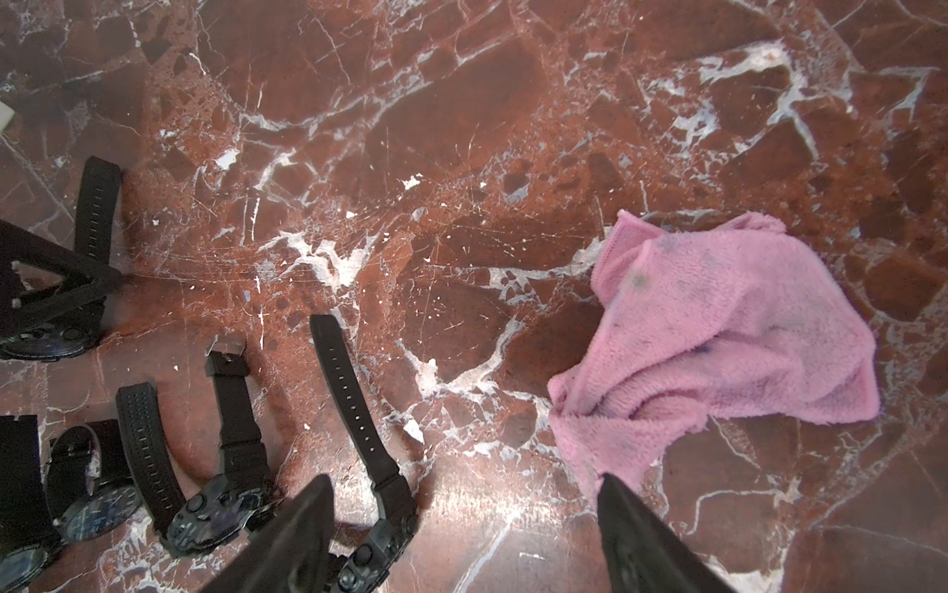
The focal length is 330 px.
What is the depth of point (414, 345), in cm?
22.8
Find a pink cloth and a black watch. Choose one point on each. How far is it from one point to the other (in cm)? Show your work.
Pink cloth: pixel (732, 332), depth ≈ 17.9 cm
Black watch: pixel (94, 499), depth ≈ 21.9 cm
Difference across the image ≈ 40.4 cm
Depth difference = 21.9 - 17.9 = 4.0 cm
Total distance = sqrt(difference across the image^2 + depth difference^2) = sqrt(40.4^2 + 4.0^2) = 40.6 cm
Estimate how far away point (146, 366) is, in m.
0.262
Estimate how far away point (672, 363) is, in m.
0.164
